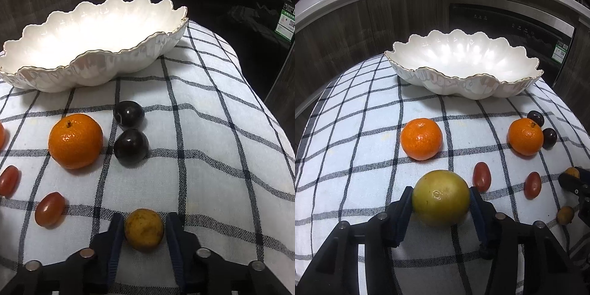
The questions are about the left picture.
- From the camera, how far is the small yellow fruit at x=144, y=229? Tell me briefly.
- It's roughly 0.100 metres from the lens.
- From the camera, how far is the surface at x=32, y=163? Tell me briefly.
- It's roughly 0.152 metres from the lens.
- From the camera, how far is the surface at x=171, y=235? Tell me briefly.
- It's roughly 0.094 metres from the lens.
